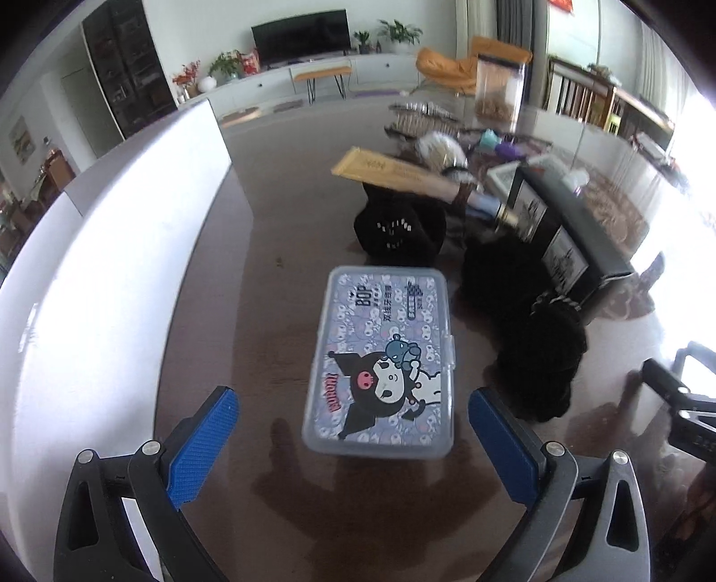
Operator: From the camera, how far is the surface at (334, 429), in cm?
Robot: Around 10.1 centimeters
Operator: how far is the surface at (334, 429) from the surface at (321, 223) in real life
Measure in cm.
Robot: Around 16.6 centimeters
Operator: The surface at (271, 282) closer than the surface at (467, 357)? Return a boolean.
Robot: False
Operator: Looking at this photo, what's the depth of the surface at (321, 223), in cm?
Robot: Around 21.7 centimeters
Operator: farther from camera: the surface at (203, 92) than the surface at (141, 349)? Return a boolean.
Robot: True
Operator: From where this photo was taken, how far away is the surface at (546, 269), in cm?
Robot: Around 13.3 centimeters
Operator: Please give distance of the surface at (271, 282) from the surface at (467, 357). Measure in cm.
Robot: Around 13.7 centimeters
